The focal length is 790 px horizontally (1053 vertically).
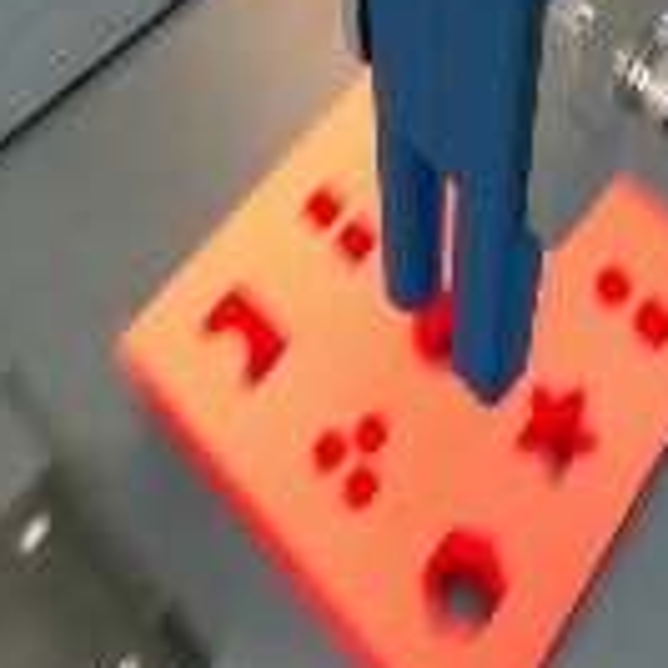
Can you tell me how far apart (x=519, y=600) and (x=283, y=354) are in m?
0.143

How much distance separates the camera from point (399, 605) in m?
0.343

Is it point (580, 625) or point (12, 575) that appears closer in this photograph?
point (580, 625)

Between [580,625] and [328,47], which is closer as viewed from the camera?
[580,625]

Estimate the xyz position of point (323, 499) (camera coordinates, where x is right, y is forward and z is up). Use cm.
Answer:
(-0.3, 36.4, -5.6)

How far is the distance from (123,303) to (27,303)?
56mm

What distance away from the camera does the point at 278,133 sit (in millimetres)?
512

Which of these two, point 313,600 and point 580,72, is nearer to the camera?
point 580,72

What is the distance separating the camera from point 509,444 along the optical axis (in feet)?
1.192

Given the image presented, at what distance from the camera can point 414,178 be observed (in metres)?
0.161

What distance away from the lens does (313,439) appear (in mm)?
376

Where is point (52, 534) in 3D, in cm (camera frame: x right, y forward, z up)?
(-13.9, 41.9, -7.4)

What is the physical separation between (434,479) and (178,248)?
20.6 cm

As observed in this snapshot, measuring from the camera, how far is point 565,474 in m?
0.356

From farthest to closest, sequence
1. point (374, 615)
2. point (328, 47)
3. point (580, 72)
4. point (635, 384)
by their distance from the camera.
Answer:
point (328, 47)
point (635, 384)
point (374, 615)
point (580, 72)

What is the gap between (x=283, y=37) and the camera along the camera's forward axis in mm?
543

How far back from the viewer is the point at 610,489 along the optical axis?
0.350 metres

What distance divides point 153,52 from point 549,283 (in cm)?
30.9

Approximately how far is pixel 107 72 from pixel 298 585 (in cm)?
30.0

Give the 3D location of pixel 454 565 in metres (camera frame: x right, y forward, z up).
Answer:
(0.058, 0.374, -0.082)

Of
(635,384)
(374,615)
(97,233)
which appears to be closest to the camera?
(374,615)

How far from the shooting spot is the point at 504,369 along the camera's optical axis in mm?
173

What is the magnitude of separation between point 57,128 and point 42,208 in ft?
0.161
